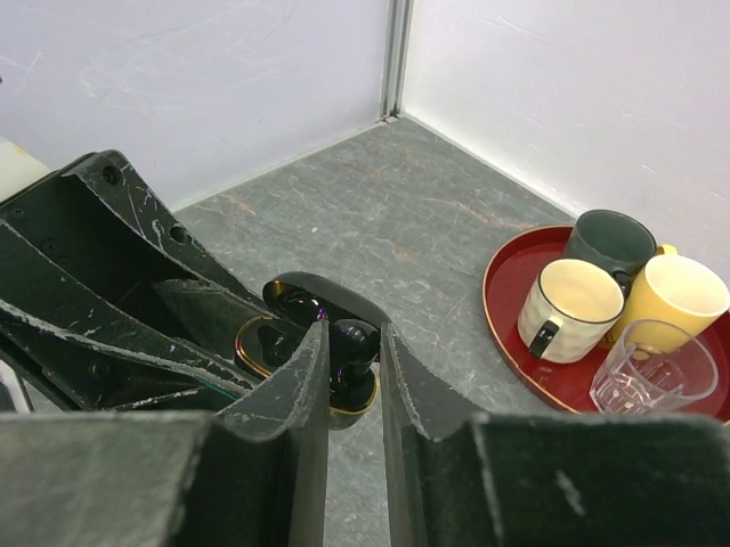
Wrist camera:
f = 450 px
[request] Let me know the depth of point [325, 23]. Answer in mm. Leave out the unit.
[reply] 698
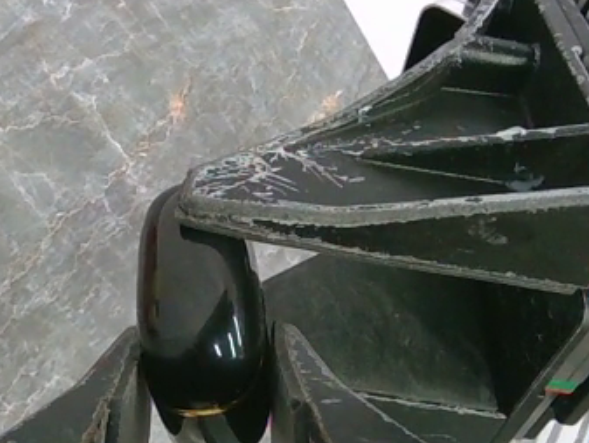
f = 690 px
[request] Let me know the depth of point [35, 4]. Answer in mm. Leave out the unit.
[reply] 375
